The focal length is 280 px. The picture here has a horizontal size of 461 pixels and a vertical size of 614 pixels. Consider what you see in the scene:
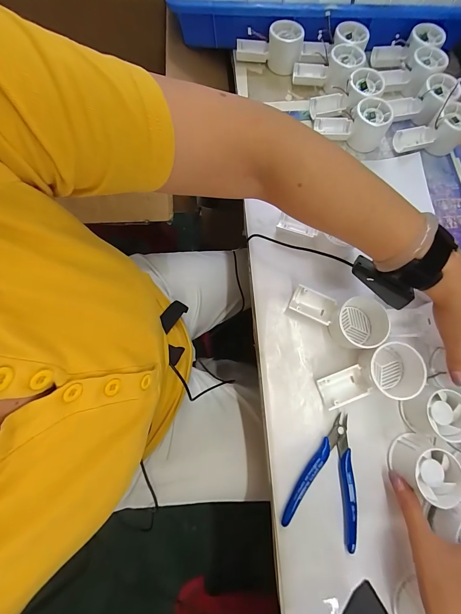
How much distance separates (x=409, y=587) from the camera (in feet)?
0.986

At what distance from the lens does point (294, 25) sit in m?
0.389

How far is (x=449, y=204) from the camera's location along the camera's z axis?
377mm

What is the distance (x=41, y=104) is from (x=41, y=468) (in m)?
0.206

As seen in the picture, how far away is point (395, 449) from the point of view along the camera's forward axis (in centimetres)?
32.7

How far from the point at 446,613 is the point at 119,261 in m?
0.378

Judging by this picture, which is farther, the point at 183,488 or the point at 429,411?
the point at 183,488

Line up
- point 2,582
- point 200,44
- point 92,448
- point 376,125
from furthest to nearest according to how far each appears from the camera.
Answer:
1. point 200,44
2. point 376,125
3. point 92,448
4. point 2,582

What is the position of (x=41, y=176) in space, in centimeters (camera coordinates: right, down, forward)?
(-10.5, -7.7, 16.3)

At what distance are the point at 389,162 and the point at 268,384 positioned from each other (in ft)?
1.313

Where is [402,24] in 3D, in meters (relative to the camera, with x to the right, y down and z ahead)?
(0.301, -0.495, 0.379)

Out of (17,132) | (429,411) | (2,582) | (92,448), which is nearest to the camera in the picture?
(17,132)

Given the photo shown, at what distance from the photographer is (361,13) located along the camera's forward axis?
375 millimetres

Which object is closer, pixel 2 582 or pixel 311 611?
pixel 2 582

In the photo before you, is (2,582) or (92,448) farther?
(92,448)

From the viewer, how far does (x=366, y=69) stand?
1.203 ft

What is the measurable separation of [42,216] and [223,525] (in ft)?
3.645

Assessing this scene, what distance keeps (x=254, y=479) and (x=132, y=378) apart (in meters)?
0.331

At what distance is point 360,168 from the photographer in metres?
0.210

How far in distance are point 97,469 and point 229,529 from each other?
969mm

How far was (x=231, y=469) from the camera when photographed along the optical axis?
0.464m

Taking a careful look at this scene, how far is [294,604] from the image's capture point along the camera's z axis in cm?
31.7

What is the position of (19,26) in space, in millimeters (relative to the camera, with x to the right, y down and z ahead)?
(-99, -136, 128)
